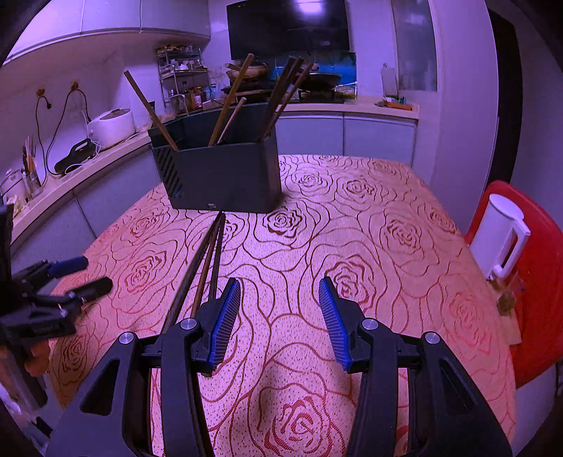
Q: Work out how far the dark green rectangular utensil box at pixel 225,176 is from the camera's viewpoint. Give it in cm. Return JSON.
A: {"answer_cm": 31.1}
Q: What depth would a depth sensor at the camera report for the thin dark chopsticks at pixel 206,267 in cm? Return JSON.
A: {"answer_cm": 24.5}
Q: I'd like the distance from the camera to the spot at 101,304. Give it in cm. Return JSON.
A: {"answer_cm": 20.2}
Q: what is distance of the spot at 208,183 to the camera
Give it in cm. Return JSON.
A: {"answer_cm": 32.8}
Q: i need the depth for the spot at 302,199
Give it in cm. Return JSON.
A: {"answer_cm": 36.4}
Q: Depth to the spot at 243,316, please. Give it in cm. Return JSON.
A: {"answer_cm": 19.3}
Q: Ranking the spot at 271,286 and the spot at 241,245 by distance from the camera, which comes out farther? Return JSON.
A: {"answer": "spot at 241,245"}
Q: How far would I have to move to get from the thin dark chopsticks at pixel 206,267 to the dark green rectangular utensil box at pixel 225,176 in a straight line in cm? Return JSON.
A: {"answer_cm": 14.1}
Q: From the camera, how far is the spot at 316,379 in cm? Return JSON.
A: {"answer_cm": 13.8}
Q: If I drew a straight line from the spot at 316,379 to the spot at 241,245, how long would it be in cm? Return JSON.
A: {"answer_cm": 19.0}
